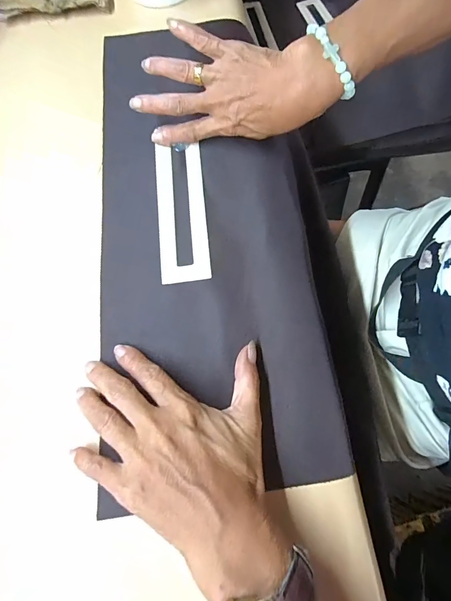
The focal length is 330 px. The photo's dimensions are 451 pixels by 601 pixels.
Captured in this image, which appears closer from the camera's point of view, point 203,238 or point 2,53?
point 203,238

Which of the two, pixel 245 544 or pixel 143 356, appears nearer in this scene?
pixel 245 544

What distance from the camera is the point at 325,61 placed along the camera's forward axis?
0.735 feet

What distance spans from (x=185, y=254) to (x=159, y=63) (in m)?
0.17

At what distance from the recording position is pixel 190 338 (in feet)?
0.87

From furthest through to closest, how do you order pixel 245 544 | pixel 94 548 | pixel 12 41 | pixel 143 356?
pixel 12 41 > pixel 94 548 > pixel 143 356 > pixel 245 544

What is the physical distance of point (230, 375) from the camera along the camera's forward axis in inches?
9.80

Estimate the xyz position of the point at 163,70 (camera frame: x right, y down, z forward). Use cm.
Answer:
(-5.2, -19.7, 27.2)

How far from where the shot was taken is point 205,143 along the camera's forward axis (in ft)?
1.01

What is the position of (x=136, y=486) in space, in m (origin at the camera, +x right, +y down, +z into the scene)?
(-0.049, 0.105, 0.208)

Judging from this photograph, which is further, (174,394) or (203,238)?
(203,238)

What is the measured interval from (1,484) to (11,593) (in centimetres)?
11.7

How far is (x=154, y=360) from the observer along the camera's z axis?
262 millimetres

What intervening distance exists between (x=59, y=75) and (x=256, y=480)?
1.536ft

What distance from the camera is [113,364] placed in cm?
25.9

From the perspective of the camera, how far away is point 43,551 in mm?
326

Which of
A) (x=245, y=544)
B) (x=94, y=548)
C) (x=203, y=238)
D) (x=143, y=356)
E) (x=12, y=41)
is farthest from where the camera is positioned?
(x=12, y=41)

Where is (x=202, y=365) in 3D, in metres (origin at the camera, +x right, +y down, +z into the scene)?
(-0.015, 0.046, 0.254)

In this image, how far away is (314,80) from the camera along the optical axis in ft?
0.76

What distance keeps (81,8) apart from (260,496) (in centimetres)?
49.7

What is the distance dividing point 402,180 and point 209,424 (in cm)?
133.8

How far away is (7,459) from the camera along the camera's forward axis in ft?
1.33

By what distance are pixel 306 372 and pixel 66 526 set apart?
0.28 meters
